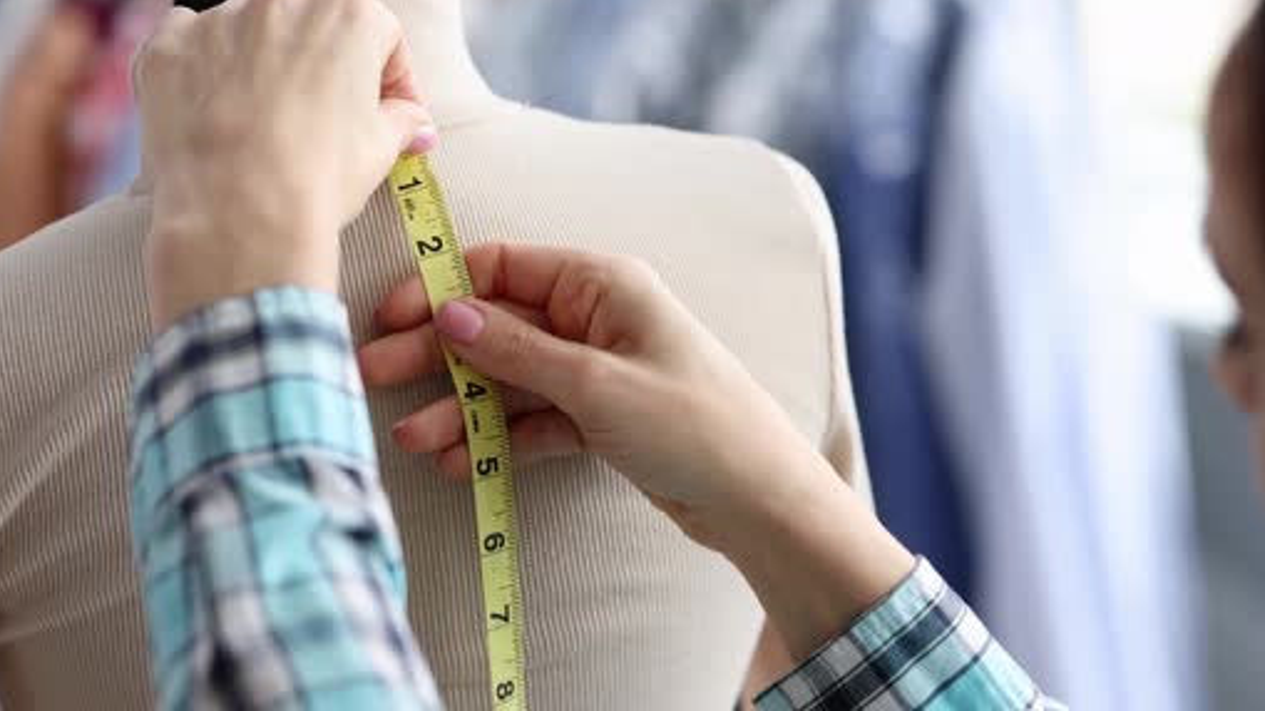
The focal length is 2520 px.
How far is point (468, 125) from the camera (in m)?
1.020
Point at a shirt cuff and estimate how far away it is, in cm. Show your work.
Pixel: (247, 389)
Edges: (132, 438), (354, 351)
Apparent size = √((354 − 132)² + (438 − 351)²) = 238 px
Actual size ≈ 7.8 cm
Distance from the camera = focal length × actual size ÷ apparent size = 2520 × 7.8 ÷ 238 = 82.6 cm
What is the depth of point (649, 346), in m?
0.925
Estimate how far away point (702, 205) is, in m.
1.026
